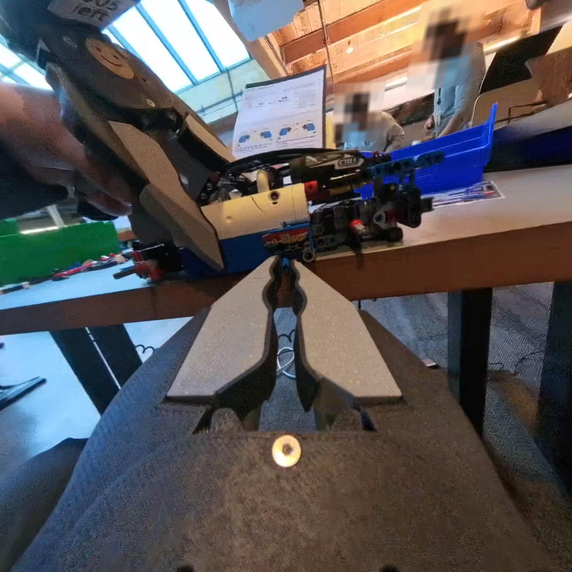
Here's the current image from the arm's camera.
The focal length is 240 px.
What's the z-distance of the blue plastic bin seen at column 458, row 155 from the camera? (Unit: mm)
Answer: I'd estimate 361 millimeters.
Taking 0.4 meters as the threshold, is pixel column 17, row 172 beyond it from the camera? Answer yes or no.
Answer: No
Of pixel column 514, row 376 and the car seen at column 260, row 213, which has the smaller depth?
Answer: It looks like the car seen at column 260, row 213 is nearer.
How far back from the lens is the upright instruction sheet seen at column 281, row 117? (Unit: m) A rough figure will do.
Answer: Estimated at 0.74 meters.
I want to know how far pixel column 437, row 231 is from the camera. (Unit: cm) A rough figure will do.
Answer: Pixel column 437, row 231 sits about 16 centimeters away.
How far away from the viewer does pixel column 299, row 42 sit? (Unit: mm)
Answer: Around 4554 millimeters.
